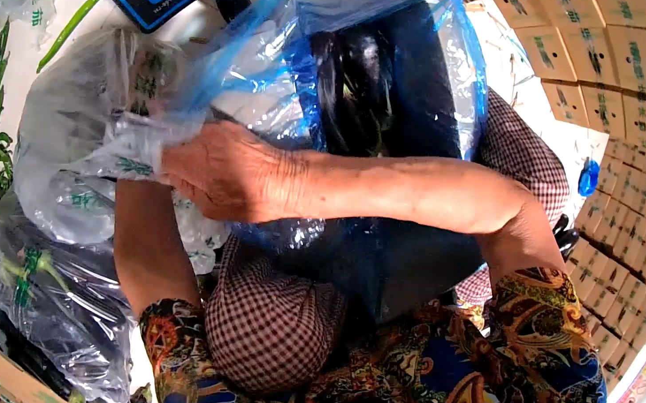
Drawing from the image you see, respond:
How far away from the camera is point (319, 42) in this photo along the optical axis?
0.29m

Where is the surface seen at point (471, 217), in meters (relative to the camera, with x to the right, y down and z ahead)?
(0.123, 0.014, 0.202)

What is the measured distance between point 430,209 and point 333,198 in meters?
0.08

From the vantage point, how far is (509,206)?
0.637ft

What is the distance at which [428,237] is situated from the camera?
11.54 inches

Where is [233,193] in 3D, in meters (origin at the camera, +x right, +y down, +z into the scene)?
(-0.063, -0.005, 0.182)

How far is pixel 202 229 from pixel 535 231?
36.8cm

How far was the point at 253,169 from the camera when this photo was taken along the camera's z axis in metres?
0.18

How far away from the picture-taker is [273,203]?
19.3cm

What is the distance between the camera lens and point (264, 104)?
0.775 ft

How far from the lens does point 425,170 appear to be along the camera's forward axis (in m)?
0.20

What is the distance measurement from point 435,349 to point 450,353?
17mm

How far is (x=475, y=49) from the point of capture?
0.880 ft

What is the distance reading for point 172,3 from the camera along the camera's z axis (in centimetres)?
17.4

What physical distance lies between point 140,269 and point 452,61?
398 millimetres

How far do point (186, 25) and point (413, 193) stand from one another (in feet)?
1.70

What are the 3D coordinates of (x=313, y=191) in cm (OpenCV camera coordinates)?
(-0.7, -0.7, 19.6)
